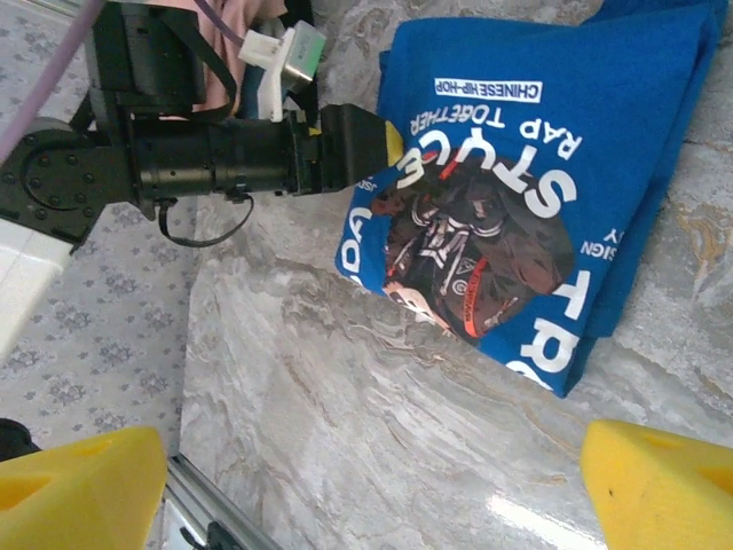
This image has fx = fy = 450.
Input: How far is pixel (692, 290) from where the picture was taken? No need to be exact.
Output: approximately 24 centimeters
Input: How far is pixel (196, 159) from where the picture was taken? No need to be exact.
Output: approximately 30 centimeters
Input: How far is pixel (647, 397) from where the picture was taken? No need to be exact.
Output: approximately 25 centimeters
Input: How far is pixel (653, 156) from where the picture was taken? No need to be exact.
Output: approximately 23 centimeters
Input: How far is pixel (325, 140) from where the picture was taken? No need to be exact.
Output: approximately 33 centimeters
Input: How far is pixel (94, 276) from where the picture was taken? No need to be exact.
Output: approximately 71 centimeters
